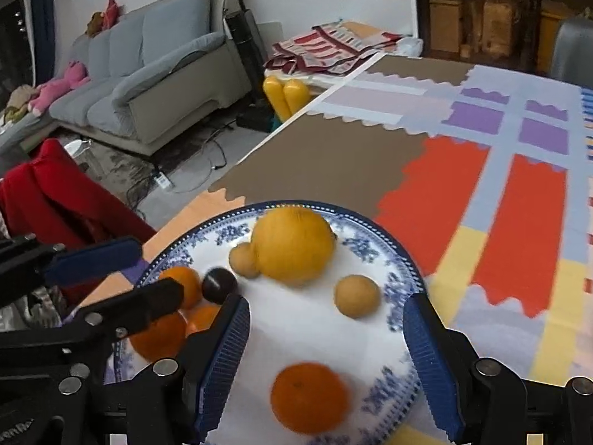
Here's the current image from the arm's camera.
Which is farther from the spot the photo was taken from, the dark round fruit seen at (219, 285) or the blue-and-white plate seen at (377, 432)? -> The dark round fruit lies farther out.
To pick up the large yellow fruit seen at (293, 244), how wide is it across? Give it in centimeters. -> Best guess: 5.2 cm.
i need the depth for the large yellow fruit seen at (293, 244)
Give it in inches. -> It's roughly 7.9 in from the lens.
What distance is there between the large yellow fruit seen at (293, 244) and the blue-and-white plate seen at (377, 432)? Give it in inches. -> That's roughly 4.5 in.
